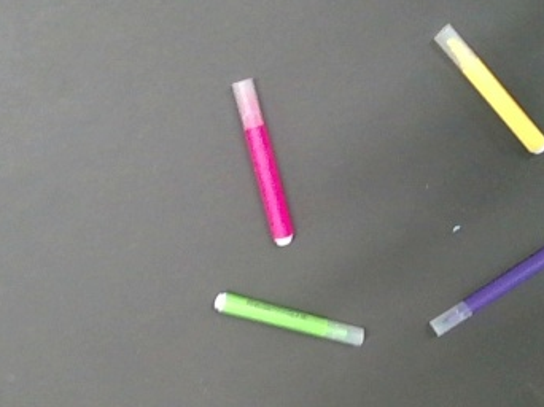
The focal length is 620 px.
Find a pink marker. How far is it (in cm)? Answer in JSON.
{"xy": [261, 151], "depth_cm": 48.6}
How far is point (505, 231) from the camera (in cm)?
53.9
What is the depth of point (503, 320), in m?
0.56
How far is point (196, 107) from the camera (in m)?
0.48
